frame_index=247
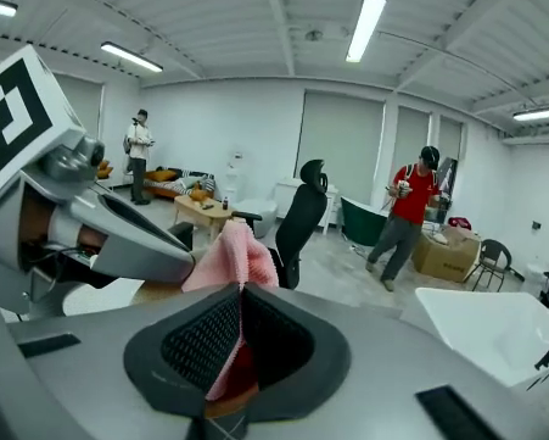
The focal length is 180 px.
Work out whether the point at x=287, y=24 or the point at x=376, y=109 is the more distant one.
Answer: the point at x=376, y=109
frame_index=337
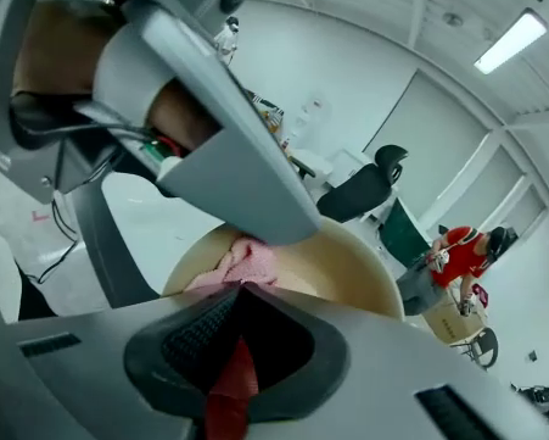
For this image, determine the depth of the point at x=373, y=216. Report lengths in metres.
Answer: about 3.21 meters
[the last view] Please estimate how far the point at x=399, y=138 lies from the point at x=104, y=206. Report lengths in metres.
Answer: about 3.72 meters
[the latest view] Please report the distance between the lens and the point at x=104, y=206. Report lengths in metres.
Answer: about 0.35 meters
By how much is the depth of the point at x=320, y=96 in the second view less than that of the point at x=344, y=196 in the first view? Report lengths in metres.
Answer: 0.67 meters
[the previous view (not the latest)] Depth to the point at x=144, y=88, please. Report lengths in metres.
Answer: about 3.13 meters
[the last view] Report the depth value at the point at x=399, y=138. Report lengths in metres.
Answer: about 2.70 meters
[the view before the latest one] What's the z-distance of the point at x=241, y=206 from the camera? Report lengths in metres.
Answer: about 2.81 meters
